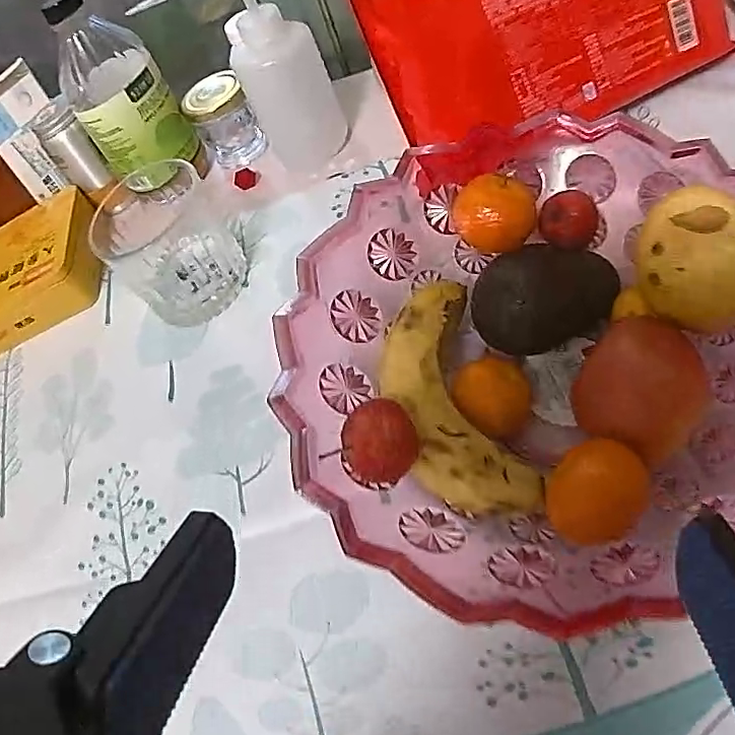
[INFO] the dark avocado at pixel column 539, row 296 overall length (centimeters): 8
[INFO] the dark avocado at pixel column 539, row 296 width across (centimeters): 5
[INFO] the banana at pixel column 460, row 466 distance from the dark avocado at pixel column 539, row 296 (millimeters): 95
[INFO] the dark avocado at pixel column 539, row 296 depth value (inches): 12
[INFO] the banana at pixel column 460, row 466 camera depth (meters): 0.27
